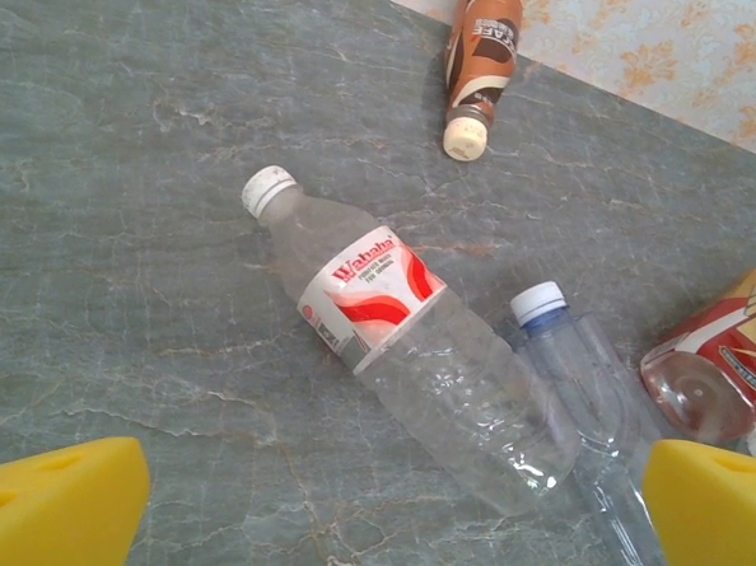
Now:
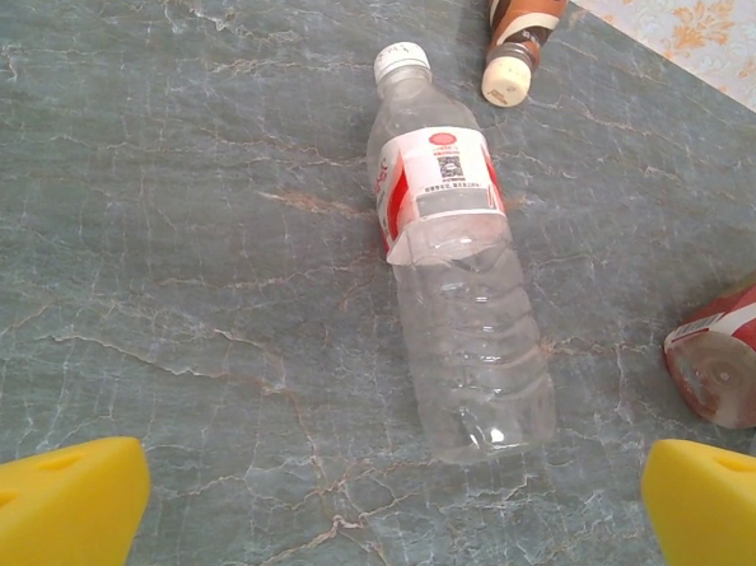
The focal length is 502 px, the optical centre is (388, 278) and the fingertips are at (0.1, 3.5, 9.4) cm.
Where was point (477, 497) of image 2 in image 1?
[465, 530]
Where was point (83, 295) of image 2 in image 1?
[90, 372]
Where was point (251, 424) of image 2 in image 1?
[246, 476]
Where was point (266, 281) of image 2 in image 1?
[254, 344]
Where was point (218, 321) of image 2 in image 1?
[211, 384]
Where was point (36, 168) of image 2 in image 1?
[47, 264]
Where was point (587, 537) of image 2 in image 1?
[578, 561]
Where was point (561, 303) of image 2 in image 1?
[535, 337]
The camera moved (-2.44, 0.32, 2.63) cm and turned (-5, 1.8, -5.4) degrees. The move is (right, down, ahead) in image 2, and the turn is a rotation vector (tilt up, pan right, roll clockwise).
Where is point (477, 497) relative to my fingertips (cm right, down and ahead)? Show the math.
In image 1: (465, 530)
Lens distortion: small
Corrected for the turn = (465, 530) rotated by (5, -1.8, 5.4) degrees = (425, 482)
Disparity in x = 425 − 477 = -52 px
Pixels from centre = 425 − 388 = 37 px
Depth = (focal length × move right − pixels from centre × move ahead) ÷ disparity = (502 × (-2.44) − 37 × 2.63) ÷ (-52) = (-1224.88 − 97.31) ÷ (-52) = -1322.19 ÷ (-52) = 25.4 cm
Right of the camera ≈ 4.6 cm
Down from the camera ≈ 11.2 cm
Offset = (right, down, depth) − fingertips = (4.6, 11.2, 25.4) − (0.1, 3.5, 9.4) = (4.5, 7.7, 16.0) cm
Between the fingers? no
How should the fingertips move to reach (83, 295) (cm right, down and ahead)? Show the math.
In image 1: (90, 372)
Lens distortion: small
Corrected for the turn = (90, 372) rotated by (5, -1.8, 5.4) degrees = (66, 299)
Disparity in x = 66 − 83 = -17 px
Pixels from centre = 66 − 388 = -322 px
Depth = (focal length × move right − pixels from centre × move ahead) ÷ disparity = (502 × (-2.44) − (-322) × 2.63) ÷ (-17) = (-1224.88 − (-846.86)) ÷ (-17) = -378.02 ÷ (-17) = 22.2 cm
Right of the camera = (x − centre x) × depth ÷ focal length = (83 − 388) × 22.2 ÷ 502 = -13.5 cm
Down from the camera = (y − centre y) × depth ÷ focal length = (295 − 278) × 22.2 ÷ 502 = 0.8 cm
Offset = (right, down, depth) − fingertips = (-13.5, 0.8, 22.2) − (0.1, 3.5, 9.4) = (-13.6, -2.7, 12.8) cm
Between the fingers? no
